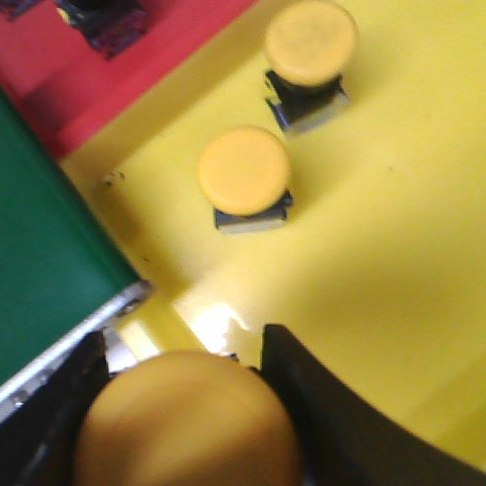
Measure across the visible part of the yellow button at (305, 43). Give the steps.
Physical size ≈ 3.7 cm
Edge pixels: (265, 43), (355, 43)
Apparent size = 355 − 265 = 90 px
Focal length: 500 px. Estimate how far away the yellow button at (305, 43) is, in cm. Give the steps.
Depth = focal length × physical size ÷ apparent size = 500 × 3.7 ÷ 90 = 20.6 cm
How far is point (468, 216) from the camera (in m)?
0.25
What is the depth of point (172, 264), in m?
0.28
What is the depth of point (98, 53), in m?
0.30
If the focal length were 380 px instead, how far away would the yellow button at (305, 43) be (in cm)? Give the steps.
Depth = focal length × physical size ÷ apparent size = 380 × 3.7 ÷ 90 = 15.6 cm
